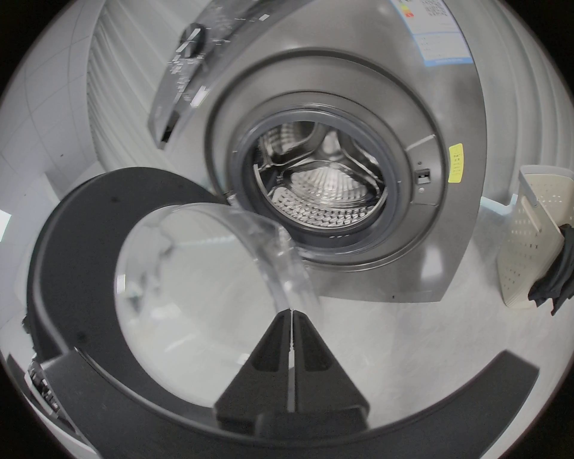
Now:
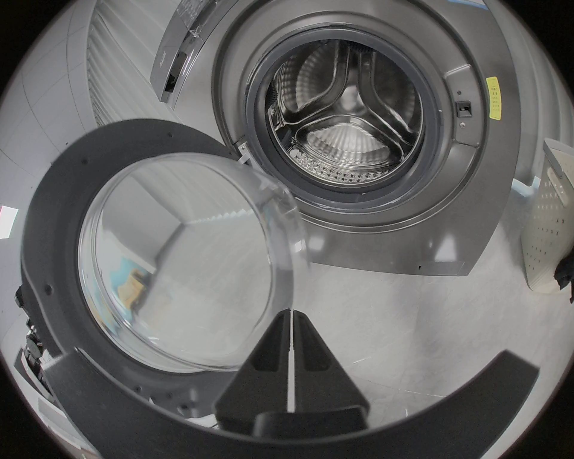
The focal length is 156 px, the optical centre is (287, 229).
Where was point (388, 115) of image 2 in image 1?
[364, 159]
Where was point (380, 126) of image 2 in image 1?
[357, 169]
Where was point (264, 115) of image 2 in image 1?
[250, 170]
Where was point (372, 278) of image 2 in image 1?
[352, 305]
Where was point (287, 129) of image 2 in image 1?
[274, 170]
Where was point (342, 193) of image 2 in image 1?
[320, 236]
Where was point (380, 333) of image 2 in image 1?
[360, 356]
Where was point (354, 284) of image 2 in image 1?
[336, 311]
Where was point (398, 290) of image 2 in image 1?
[376, 316]
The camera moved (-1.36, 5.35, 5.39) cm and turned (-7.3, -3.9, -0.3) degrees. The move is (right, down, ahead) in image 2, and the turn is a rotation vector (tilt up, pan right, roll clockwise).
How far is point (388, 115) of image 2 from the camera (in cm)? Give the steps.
Match in image 1: (364, 159)
Lens distortion: too large to triangulate
Depth ≈ 33.3 cm
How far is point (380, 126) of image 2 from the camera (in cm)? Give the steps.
Match in image 1: (357, 169)
Lens distortion: too large to triangulate
Depth ≈ 37.4 cm
